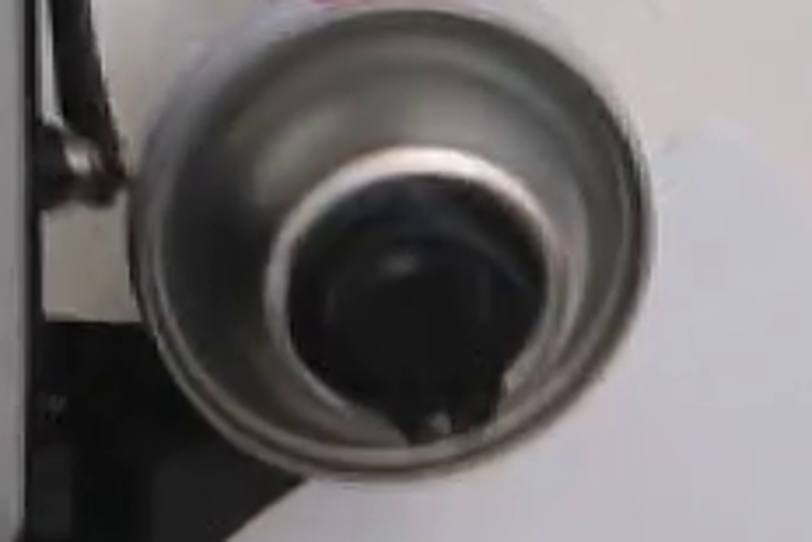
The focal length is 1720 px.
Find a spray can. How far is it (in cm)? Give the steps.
Position in the image: (390, 204)
Edges: (214, 425), (559, 39)
Apparent size = sqrt((559 - 214)^2 + (425 - 39)^2) = 518 px
Physical size ≈ 5.9 cm
Distance = focal length * physical size / apparent size = 1720 * 5.9 / 518 = 19.6 cm
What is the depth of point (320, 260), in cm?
18.5
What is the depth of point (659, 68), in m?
0.349
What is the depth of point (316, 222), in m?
0.185
